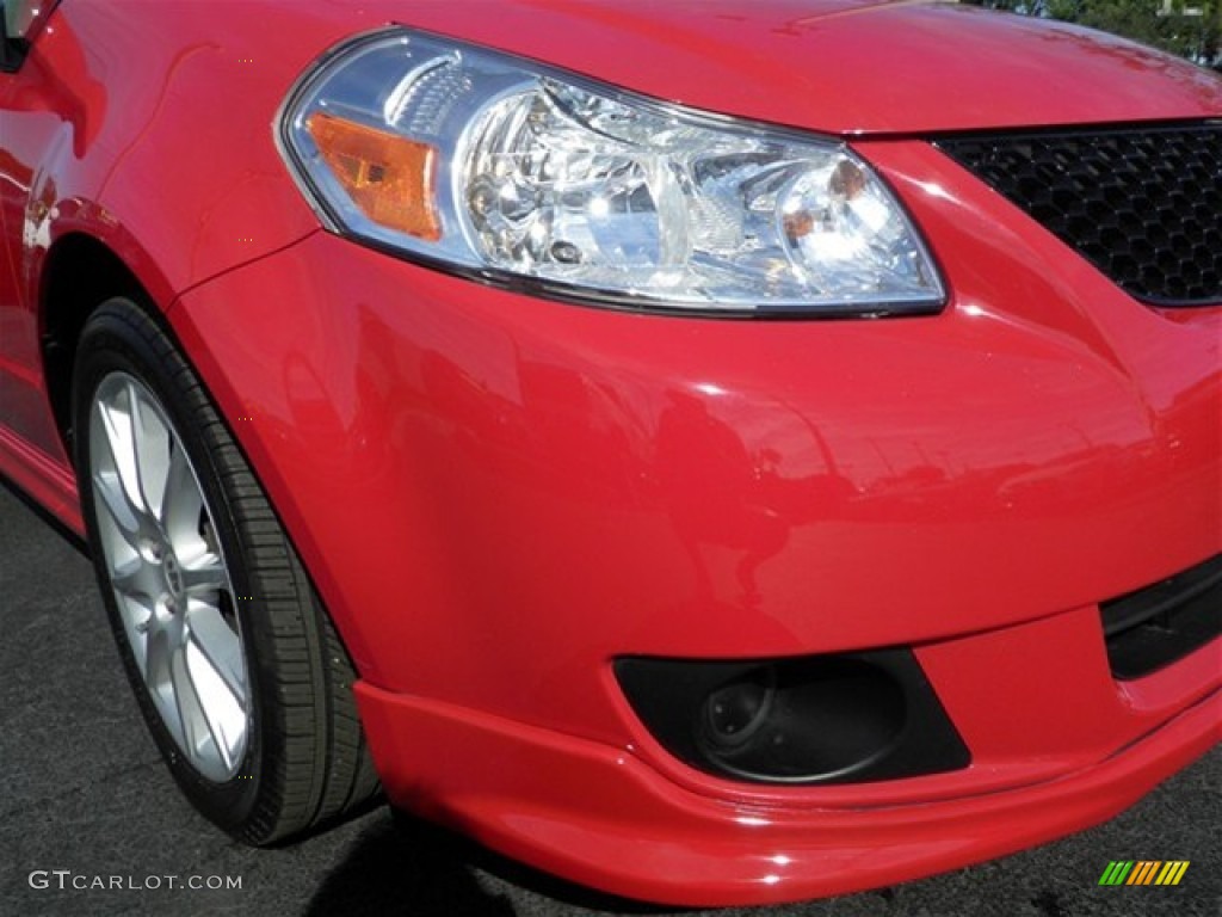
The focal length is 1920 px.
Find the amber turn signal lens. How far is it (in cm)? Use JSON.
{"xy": [380, 173], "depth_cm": 159.8}
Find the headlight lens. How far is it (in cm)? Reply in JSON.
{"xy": [594, 186], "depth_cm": 158.6}
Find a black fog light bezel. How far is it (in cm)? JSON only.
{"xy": [798, 718], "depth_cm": 160.5}
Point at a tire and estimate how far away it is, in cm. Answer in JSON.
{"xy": [208, 596], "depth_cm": 196.1}
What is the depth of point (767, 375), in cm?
148.8
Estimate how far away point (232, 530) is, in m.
1.734
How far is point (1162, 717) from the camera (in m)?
1.701
